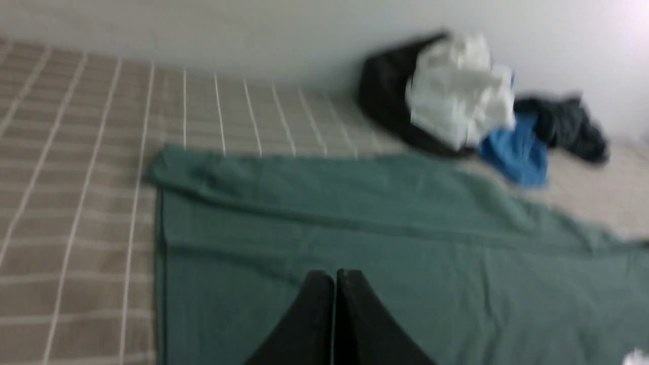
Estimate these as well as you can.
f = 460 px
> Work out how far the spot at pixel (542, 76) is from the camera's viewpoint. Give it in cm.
Around 92.6 cm
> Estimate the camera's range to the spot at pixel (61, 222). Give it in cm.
Around 42.9 cm
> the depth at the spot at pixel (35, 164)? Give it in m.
Around 0.486 m
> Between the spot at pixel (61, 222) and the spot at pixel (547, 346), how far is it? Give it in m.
Around 0.504 m
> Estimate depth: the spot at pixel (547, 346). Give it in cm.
Around 48.8 cm
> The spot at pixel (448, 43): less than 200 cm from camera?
Yep
